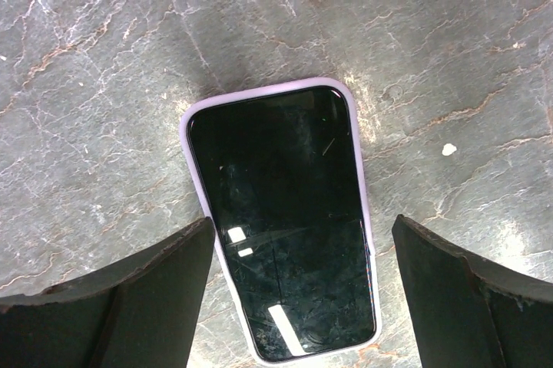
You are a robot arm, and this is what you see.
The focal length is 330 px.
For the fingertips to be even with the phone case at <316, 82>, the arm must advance 41 mm.
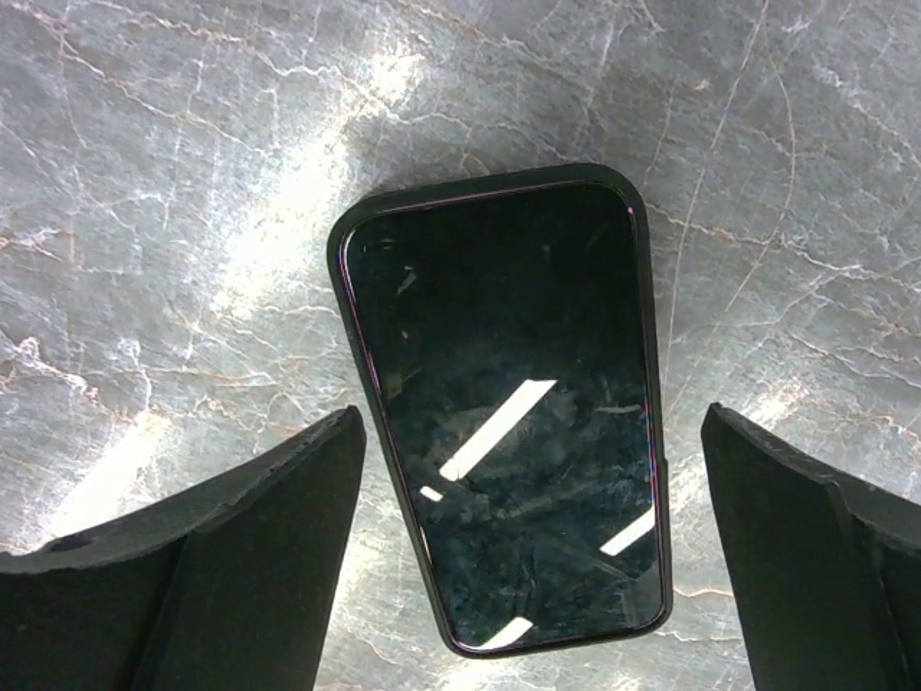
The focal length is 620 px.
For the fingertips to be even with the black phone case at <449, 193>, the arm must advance 37 mm.
